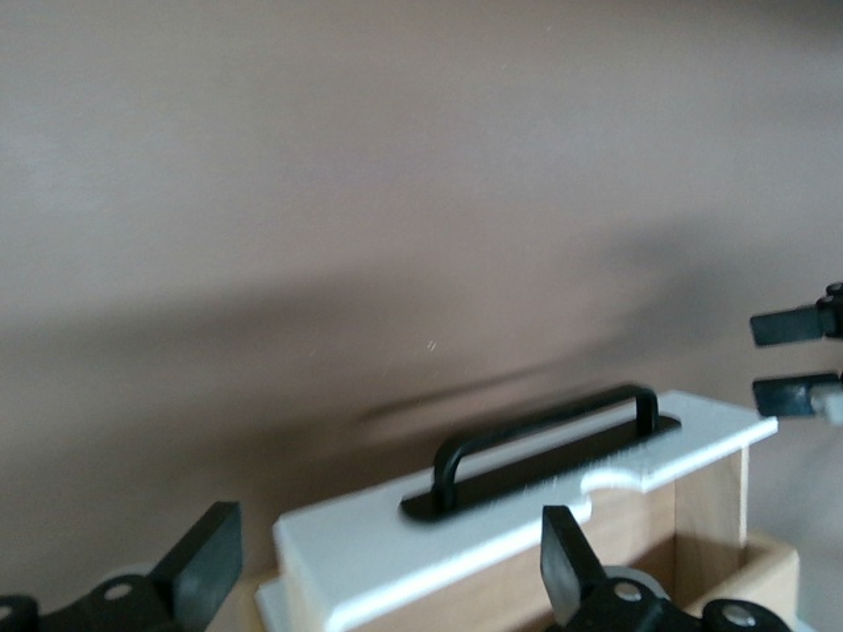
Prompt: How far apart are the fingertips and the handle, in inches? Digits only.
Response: 4.9

